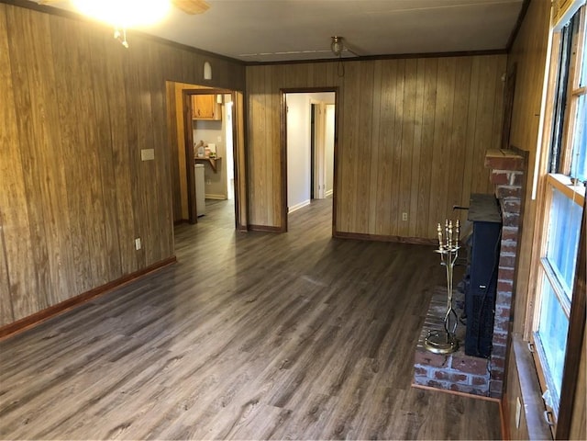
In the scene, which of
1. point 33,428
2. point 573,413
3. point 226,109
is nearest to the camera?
point 573,413

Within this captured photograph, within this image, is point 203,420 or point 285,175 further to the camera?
point 285,175

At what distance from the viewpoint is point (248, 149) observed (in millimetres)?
6516

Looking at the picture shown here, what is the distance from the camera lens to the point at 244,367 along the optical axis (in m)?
2.87

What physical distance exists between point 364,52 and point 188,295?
349 centimetres

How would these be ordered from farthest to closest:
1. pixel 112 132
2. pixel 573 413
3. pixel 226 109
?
1. pixel 226 109
2. pixel 112 132
3. pixel 573 413

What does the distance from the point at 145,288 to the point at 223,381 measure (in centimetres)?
189

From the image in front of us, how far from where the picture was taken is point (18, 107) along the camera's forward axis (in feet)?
10.5

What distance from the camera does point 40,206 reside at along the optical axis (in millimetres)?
3434

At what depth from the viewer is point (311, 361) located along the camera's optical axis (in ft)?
9.66

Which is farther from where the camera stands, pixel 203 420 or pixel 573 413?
pixel 203 420

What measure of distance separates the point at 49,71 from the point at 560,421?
3794 millimetres

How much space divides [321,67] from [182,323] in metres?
3.95

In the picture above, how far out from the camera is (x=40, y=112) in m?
3.38

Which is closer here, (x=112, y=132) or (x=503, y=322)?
(x=503, y=322)

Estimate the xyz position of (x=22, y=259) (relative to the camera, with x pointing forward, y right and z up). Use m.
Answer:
(3.30, -2.00, -0.29)

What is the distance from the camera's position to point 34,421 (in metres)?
2.32

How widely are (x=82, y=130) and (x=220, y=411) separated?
2.61m

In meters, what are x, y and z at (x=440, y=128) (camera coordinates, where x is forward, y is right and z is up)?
(5.59, 1.84, 1.15)

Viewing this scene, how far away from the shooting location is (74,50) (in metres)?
3.64

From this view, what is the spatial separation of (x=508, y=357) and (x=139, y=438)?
1904mm

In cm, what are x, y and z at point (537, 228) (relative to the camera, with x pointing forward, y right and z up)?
(181, 99, -3)

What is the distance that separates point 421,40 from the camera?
466 cm
